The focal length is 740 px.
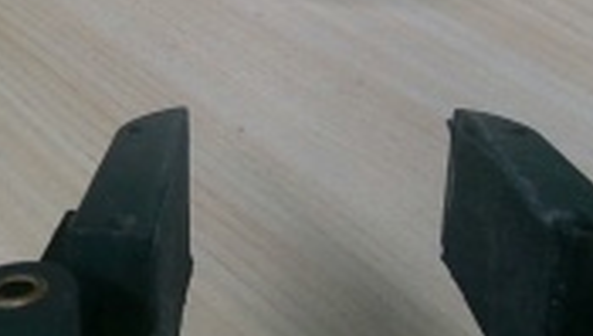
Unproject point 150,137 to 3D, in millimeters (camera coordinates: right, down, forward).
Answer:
(-18, -4, 92)

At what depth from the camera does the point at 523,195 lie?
0.079 meters

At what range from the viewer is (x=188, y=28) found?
0.541 ft

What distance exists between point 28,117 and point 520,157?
113 mm

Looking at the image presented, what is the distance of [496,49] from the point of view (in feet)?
0.499

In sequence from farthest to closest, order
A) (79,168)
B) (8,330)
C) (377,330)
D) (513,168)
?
(79,168), (377,330), (513,168), (8,330)

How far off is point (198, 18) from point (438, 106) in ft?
0.191

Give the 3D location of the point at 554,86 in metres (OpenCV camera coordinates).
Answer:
(0.050, -0.016, 0.147)

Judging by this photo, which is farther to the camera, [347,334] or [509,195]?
[347,334]

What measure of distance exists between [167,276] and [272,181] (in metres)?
0.067

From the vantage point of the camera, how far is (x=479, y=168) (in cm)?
8.9

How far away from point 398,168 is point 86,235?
8.2cm

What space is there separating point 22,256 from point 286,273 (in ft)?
0.174

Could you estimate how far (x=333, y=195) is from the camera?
0.142 m

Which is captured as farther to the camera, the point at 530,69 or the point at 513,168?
the point at 530,69

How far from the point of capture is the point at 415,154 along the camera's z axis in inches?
5.67

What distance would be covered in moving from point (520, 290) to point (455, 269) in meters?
0.018

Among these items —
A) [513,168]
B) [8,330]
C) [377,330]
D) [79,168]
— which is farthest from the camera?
[79,168]

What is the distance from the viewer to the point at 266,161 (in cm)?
14.7

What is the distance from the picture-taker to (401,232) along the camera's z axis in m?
0.137

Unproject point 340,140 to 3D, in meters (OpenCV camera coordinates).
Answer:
(0.009, -0.006, 0.147)

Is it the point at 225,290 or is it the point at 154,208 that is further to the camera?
the point at 225,290

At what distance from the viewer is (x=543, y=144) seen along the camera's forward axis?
0.089 m
